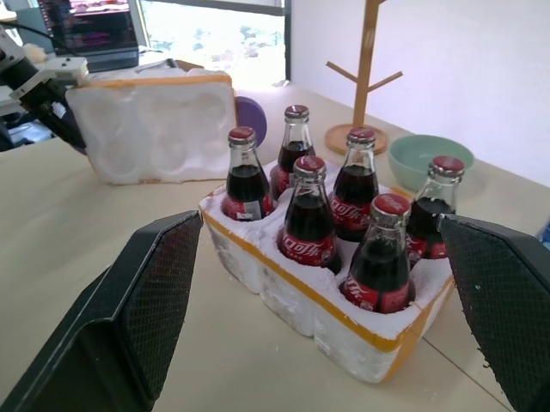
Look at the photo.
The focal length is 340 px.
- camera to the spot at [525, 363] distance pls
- 0.066m
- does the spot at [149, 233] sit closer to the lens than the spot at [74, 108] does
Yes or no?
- yes
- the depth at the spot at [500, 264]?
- 0.073m
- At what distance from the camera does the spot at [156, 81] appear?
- 0.495m
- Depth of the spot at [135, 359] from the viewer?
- 0.062m
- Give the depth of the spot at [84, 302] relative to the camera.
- 0.060m
